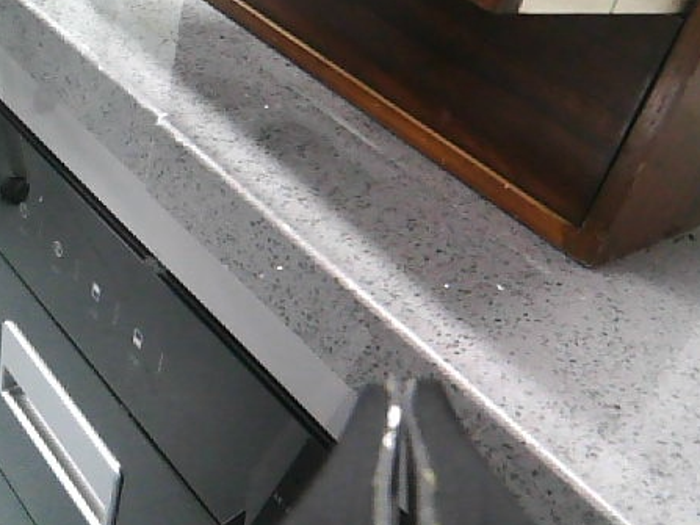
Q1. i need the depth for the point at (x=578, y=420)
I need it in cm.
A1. 25.3

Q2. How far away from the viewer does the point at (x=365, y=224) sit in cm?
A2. 32.6

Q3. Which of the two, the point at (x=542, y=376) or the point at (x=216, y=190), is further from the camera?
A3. point at (x=216, y=190)

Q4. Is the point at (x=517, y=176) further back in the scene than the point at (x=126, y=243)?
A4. no

